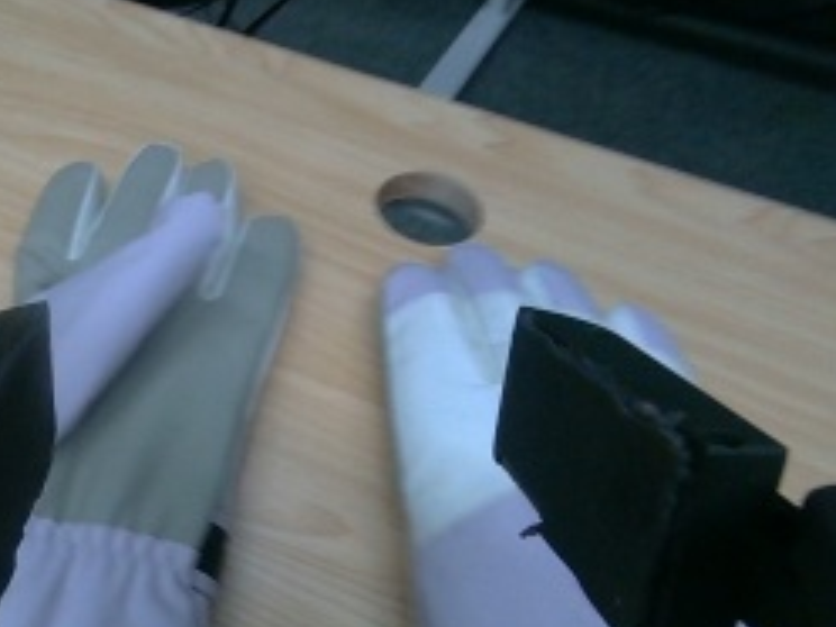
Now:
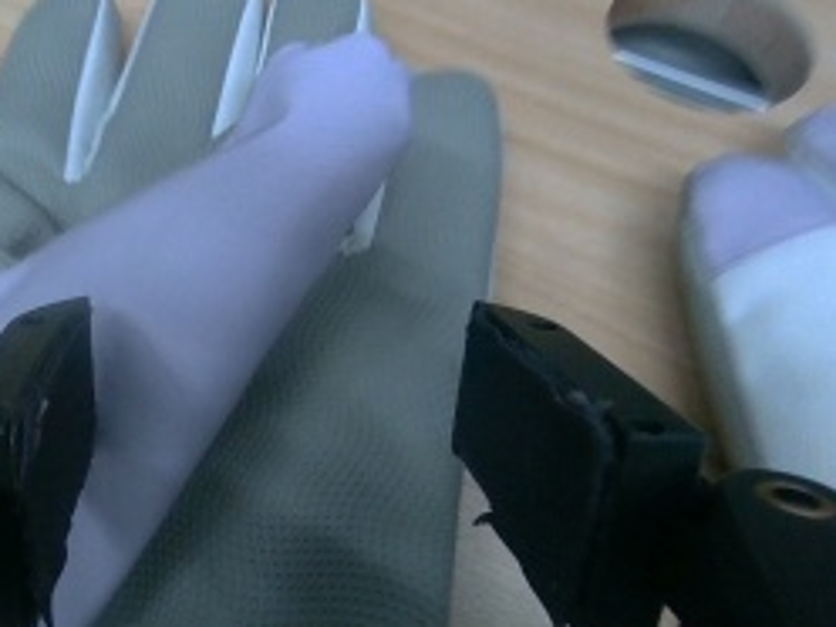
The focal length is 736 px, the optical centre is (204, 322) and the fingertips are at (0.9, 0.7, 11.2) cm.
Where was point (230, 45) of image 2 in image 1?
[160, 196]
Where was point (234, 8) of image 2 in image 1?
[164, 178]
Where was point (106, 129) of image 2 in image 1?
[92, 236]
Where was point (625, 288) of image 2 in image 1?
[361, 330]
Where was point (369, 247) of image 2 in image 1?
[218, 298]
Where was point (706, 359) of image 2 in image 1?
[383, 356]
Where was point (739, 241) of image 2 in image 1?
[397, 300]
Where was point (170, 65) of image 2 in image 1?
[128, 206]
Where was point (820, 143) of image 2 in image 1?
[452, 258]
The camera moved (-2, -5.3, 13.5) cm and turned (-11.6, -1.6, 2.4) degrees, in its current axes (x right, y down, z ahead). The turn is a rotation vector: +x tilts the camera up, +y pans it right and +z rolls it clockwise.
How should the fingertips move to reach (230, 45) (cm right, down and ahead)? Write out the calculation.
In image 1: (160, 196)
Lens distortion: small
Corrected for the turn = (160, 196) rotated by (11.6, 1.6, -2.4) degrees = (170, 37)
Parallax in x = 170 - 230 = -60 px
Pixels from centre = 170 - 204 = -34 px
Depth = (focal length · move right - pixels from centre · move ahead) / parallax = (736 · (-2) - (-34) · 13.5) / (-60) = (-1472 - (-459)) / (-60) = -1013 / (-60) = 16.9 cm
Right of the camera = (x - centre x) · depth / focal length = (230 - 204) · 16.9 / 736 = 0.6 cm
Down from the camera = (y - centre y) · depth / focal length = (45 - 322) · 16.9 / 736 = -6.4 cm
From the fingertips = (right, down, depth) - fingertips = (0.6, -6.4, 16.9) - (0.9, 0.7, 11.2) = (-0.3, -7.1, 5.7) cm
Would the fingertips close on that exact spot? no
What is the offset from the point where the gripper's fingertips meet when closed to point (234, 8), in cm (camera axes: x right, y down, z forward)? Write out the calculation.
In image 1: (164, 178)
Lens distortion: small
Corrected for the turn = (164, 178) rotated by (11.6, 1.6, -2.4) degrees = (173, 16)
Parallax in x = 173 - 234 = -61 px
Pixels from centre = 173 - 204 = -31 px
Depth = (focal length · move right - pixels from centre · move ahead) / parallax = (736 · (-2) - (-31) · 13.5) / (-61) = (-1472 - (-418.5)) / (-61) = -1053.5 / (-61) = 17.3 cm
Right of the camera = (x - centre x) · depth / focal length = (234 - 204) · 17.3 / 736 = 0.7 cm
Down from the camera = (y - centre y) · depth / focal length = (8 - 322) · 17.3 / 736 = -7.4 cm
From the fingertips = (right, down, depth) - fingertips = (0.7, -7.4, 17.3) - (0.9, 0.7, 11.2) = (-0.2, -8.1, 6.1) cm
Would the fingertips close on that exact spot? no
